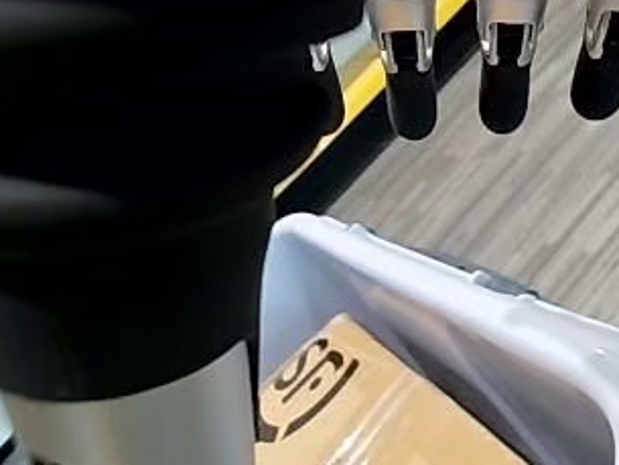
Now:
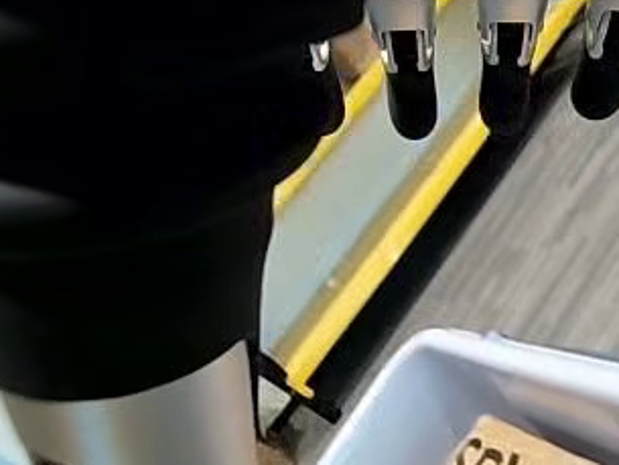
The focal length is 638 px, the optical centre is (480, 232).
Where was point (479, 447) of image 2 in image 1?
[324, 348]
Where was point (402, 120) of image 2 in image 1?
on the gripper
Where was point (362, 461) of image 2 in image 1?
hidden
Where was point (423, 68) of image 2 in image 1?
on the gripper
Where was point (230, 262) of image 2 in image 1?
on the gripper
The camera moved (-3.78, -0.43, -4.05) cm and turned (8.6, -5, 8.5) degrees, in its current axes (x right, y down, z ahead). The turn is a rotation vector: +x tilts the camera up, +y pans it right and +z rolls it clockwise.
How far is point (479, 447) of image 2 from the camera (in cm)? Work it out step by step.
In image 1: (324, 348)
Lens distortion: small
Corrected for the turn = (324, 348) rotated by (-8.6, 5, -8.5) degrees = (403, 466)
Shift in x = 403 - 479 = -76 px
Pixels from centre = 403 - 480 = -77 px
Depth = (focal length * move right - pixels from centre * move ahead) / shift = (638 * (-3.78) - (-77) * (-4.05)) / (-76) = (-2411.64 - 311.85) / (-76) = -2723.49 / (-76) = 35.8 cm
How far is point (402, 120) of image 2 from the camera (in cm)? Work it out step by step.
In image 1: it moves with the camera, so can't triangulate
Depth by eye ~ 18.5 cm
